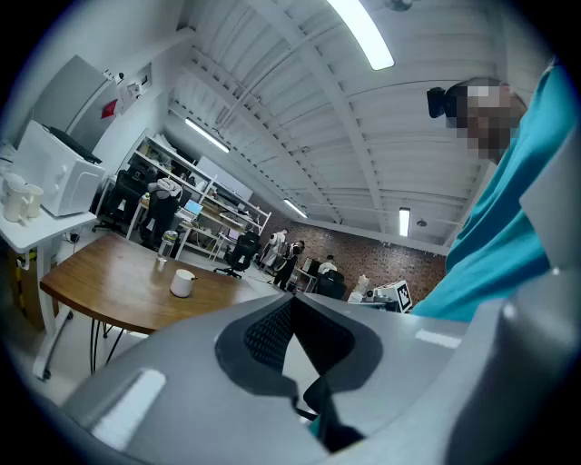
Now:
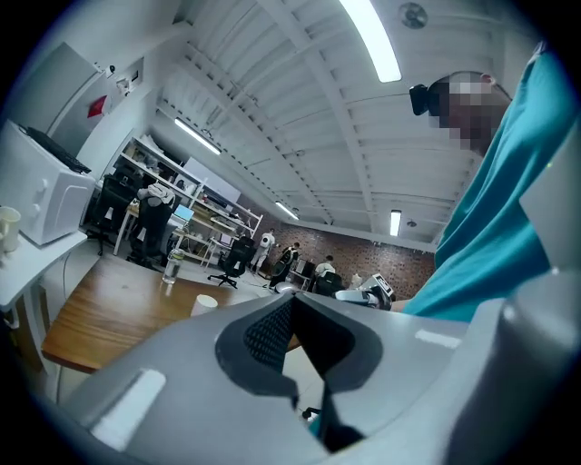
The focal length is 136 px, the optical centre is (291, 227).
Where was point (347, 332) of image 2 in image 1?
on the gripper
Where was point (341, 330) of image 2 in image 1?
on the gripper
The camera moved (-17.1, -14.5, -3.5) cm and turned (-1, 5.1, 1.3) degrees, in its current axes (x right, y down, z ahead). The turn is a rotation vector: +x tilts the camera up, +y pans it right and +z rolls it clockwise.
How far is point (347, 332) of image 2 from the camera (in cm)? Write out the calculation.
In image 1: it moves with the camera, so can't triangulate
Depth ≈ 5.8 cm
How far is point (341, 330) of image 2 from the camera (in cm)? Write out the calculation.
In image 1: it moves with the camera, so can't triangulate
Depth ≈ 6.1 cm
